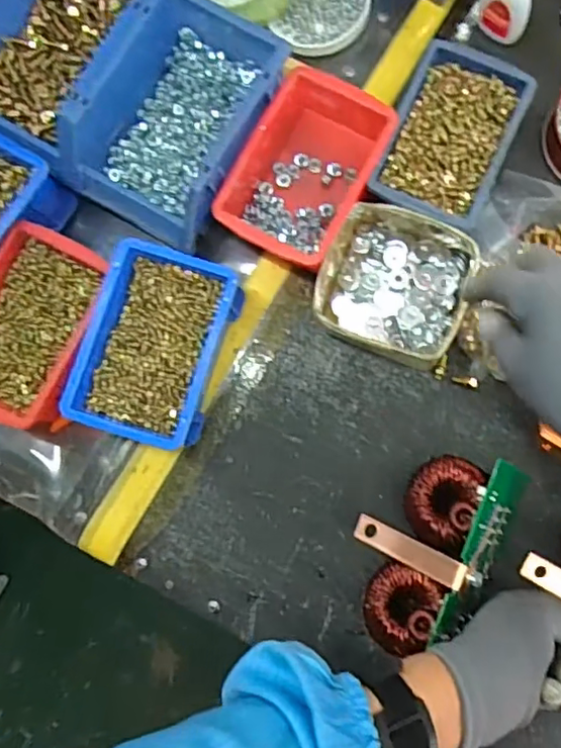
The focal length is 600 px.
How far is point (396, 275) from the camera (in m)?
0.468
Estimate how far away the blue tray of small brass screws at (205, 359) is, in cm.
48.2
